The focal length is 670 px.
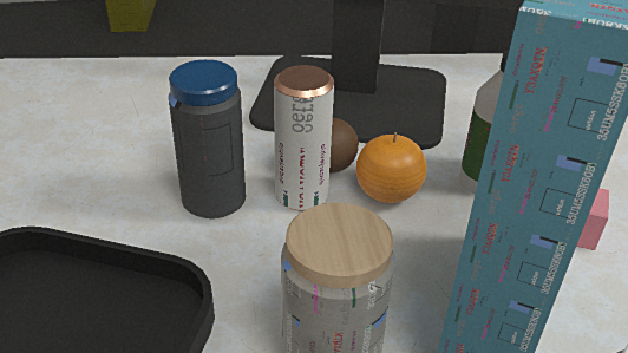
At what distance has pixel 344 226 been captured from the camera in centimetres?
44.8

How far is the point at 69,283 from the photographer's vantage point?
56.6cm

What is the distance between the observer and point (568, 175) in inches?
14.13

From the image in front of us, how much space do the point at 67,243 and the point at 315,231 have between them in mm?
262

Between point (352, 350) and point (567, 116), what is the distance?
21.2 centimetres

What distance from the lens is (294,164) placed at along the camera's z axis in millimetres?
619

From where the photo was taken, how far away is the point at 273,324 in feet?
1.781

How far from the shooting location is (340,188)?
686mm

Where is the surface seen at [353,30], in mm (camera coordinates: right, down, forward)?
(44, -164, 769)

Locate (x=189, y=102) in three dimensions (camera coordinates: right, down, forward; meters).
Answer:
(-0.105, -0.062, 0.561)

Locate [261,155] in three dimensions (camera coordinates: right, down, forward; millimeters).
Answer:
(-57, -23, 728)

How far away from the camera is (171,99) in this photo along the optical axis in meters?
0.577

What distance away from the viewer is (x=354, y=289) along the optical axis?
424 millimetres

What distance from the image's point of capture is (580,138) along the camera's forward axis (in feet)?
1.132
